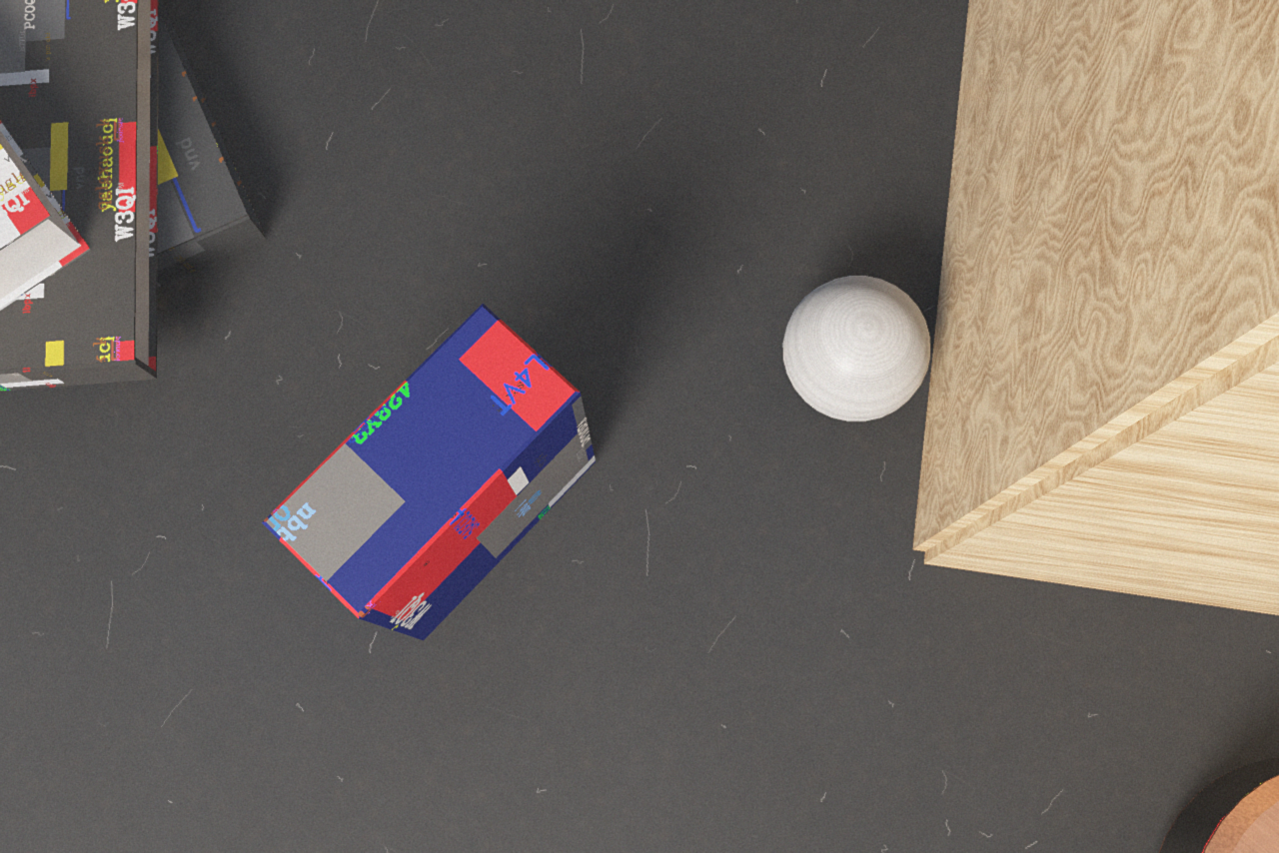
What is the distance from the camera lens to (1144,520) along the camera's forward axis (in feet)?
0.861

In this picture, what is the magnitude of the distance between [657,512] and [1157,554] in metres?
0.133

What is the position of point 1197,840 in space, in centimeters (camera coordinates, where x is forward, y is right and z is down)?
(32.5, 13.9, 10.3)

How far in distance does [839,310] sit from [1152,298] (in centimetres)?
14.8

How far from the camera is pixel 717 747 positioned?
13.95 inches

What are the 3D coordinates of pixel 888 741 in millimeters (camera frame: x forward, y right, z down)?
(354, 68, 86)

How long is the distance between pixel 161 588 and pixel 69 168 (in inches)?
4.65

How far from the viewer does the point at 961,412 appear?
32.5cm

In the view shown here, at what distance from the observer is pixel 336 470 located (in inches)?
11.31

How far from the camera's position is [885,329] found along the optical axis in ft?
1.111

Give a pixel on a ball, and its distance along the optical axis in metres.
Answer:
(856, 348), 0.338 metres

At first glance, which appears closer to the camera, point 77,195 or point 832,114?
point 77,195

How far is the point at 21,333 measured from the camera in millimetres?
346

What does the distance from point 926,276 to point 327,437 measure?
18.0 centimetres

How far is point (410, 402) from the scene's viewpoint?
291 millimetres

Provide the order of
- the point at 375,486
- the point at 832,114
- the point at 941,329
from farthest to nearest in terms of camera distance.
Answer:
the point at 832,114 > the point at 941,329 > the point at 375,486

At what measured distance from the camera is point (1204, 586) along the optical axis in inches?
13.07

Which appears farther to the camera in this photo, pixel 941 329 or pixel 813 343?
pixel 941 329
